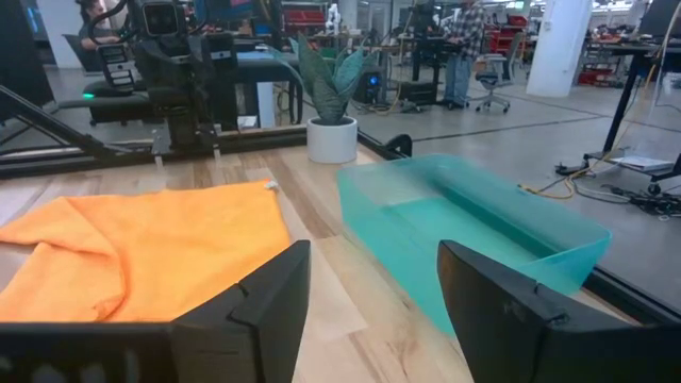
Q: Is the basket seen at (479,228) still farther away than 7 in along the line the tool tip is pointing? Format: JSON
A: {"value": true}
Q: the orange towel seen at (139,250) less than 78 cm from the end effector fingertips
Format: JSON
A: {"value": true}
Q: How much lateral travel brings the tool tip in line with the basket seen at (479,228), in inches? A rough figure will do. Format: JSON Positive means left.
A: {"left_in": -7}
